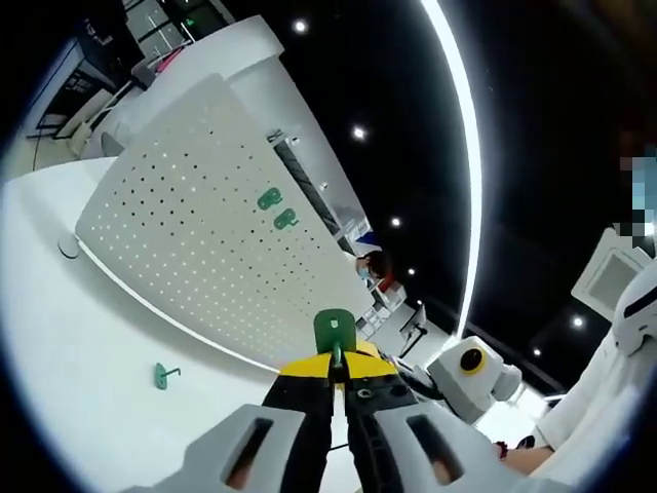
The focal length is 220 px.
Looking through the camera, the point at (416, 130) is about 85 inches away.
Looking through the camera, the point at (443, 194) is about 103 inches away.
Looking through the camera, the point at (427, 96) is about 67 inches away.
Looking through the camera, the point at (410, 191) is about 121 inches away.
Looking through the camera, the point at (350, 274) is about 22 inches away.
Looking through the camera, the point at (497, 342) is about 145 inches away.
